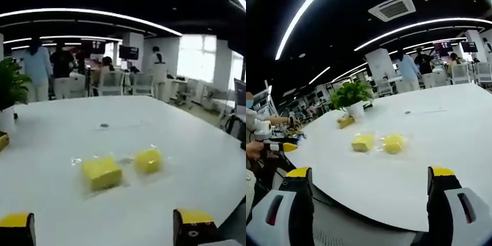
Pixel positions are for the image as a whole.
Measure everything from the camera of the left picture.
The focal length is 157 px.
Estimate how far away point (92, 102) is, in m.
1.091
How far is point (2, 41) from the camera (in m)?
3.756
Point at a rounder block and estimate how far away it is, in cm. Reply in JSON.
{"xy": [148, 159], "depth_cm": 44.3}
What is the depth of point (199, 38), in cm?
381.9
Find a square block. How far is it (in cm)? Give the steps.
Position in the image: (101, 173)
Opposite edges: (84, 177), (121, 169)
Apparent size = √((121 - 84)² + (177 - 169)²) = 38 px
Real size ≈ 9.6 cm
Distance = focal length · real size / apparent size = 157 · 9.6 / 38 = 39.7 cm
